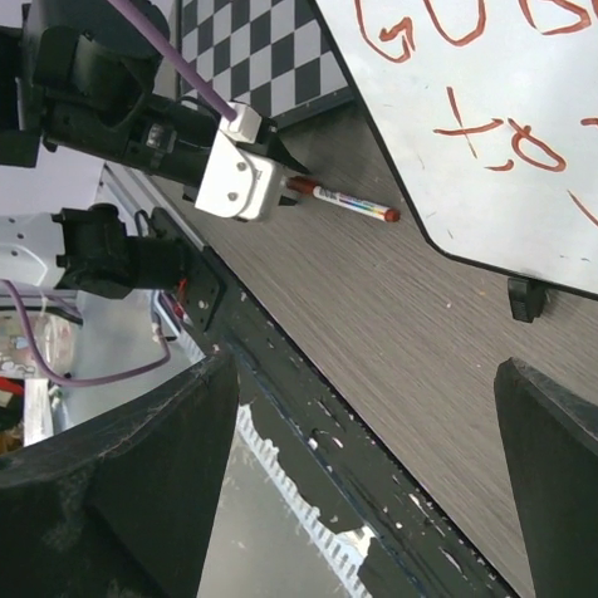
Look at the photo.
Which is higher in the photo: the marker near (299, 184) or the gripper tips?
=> the marker near (299, 184)
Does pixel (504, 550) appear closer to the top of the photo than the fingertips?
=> no
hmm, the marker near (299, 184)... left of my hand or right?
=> left
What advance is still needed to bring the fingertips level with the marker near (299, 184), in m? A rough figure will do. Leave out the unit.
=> 0.33
